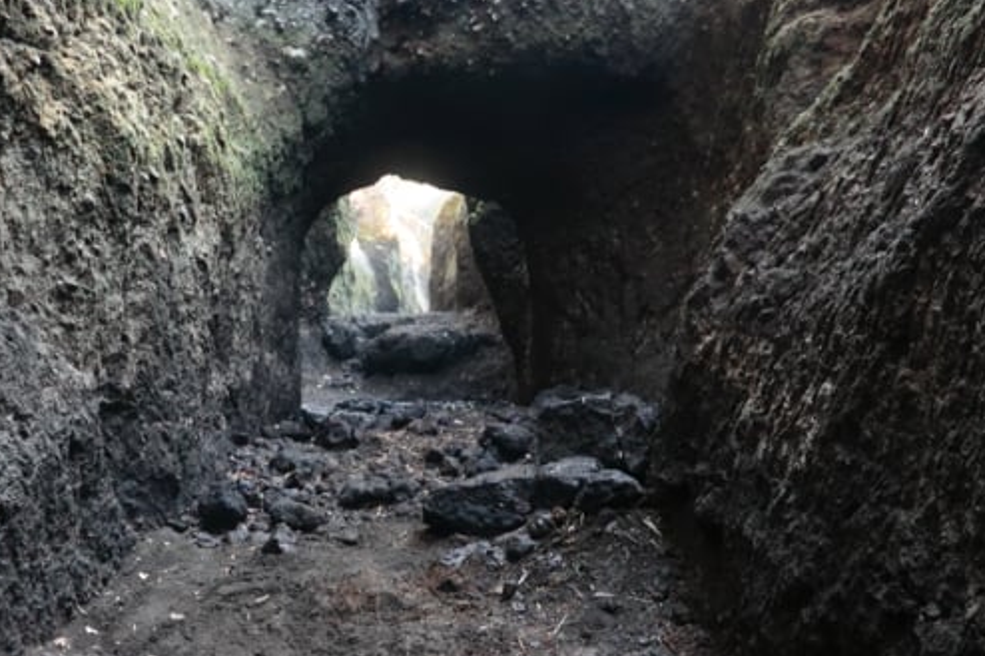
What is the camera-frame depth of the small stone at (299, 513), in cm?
507.8
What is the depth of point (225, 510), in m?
4.84
